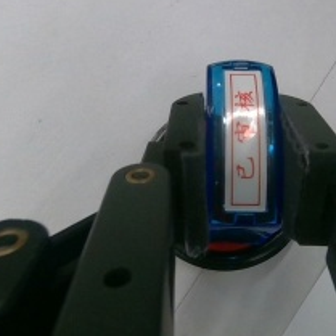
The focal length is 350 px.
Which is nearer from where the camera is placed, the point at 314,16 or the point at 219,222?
the point at 219,222

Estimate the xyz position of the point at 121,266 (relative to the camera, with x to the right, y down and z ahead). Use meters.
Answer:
(-0.007, 0.016, 0.057)

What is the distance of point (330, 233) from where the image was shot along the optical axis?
0.276ft

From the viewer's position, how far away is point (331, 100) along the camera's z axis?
0.517 feet

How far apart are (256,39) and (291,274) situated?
0.372 feet

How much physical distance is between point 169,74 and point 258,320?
0.115 meters

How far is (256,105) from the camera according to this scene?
0.293ft

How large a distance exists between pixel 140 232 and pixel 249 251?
0.222ft

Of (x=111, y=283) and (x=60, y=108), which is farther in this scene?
(x=60, y=108)

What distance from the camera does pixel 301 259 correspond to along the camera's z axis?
0.138 metres

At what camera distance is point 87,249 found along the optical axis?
0.061 m

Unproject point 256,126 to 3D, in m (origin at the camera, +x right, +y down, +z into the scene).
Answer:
(0.023, -0.011, 0.089)

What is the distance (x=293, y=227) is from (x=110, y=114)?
0.104 metres

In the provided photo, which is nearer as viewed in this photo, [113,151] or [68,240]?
[68,240]

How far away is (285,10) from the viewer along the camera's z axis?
0.175 m

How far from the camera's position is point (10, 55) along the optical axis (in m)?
0.177

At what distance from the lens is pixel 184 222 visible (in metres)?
0.087
